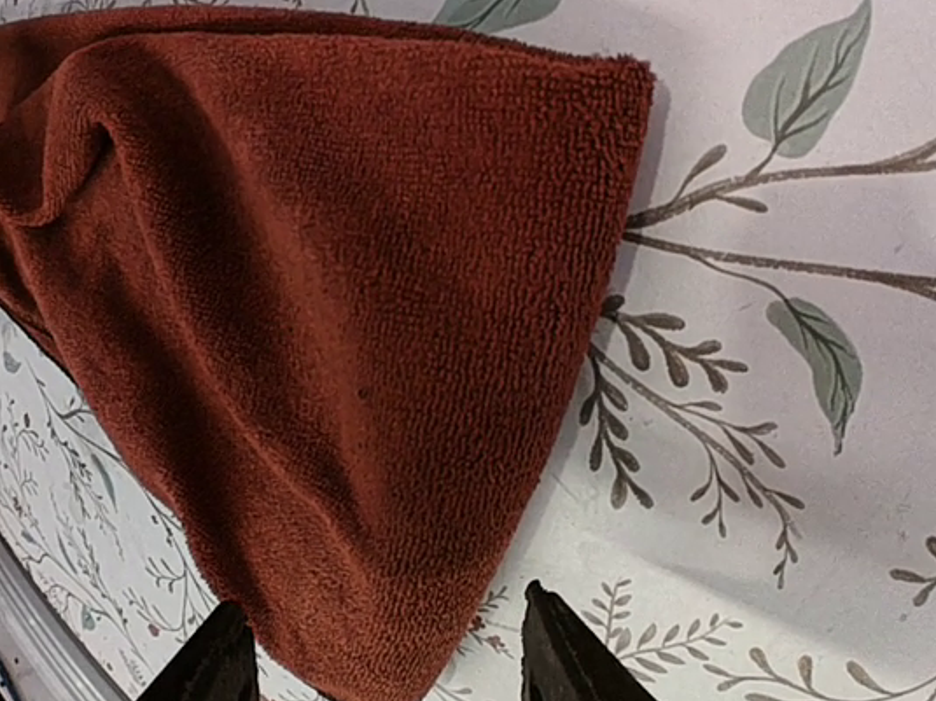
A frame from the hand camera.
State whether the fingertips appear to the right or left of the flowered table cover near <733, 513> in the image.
left
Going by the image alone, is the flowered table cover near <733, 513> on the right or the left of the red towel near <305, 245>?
right
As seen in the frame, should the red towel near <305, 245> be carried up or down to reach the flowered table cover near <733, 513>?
down
